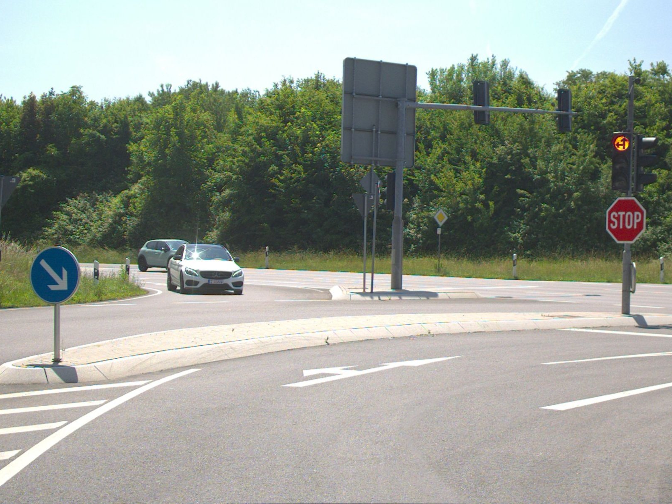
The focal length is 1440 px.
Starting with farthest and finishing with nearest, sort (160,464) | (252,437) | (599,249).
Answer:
(599,249) > (252,437) > (160,464)

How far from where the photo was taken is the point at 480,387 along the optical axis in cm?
1439

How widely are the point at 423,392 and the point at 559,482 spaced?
16.8ft

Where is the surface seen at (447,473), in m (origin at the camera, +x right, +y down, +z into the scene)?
(0.70, 1.38, 9.04)

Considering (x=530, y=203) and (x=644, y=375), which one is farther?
(x=530, y=203)

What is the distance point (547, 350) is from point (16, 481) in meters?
12.3

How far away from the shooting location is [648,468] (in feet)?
30.7

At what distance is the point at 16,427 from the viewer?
11.0 m

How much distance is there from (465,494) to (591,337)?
15.1 meters

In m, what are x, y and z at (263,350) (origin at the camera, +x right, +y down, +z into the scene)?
(-0.94, 1.26, 18.59)

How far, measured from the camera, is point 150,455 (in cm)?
975

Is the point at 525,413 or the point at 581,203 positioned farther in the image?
the point at 581,203

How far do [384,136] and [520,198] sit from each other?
3595 centimetres

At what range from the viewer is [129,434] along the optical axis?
10733 mm

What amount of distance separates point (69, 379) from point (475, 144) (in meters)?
64.8

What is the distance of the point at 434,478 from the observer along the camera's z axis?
894 centimetres

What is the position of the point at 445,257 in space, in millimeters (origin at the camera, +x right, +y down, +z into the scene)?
(4807, 230, 62919)

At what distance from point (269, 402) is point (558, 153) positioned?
63.8 meters

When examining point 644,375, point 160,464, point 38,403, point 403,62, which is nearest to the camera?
point 160,464

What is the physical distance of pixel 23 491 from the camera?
8.30 meters

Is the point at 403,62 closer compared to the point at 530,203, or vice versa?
the point at 403,62

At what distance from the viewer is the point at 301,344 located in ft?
64.0

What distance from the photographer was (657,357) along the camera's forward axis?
18.9 m
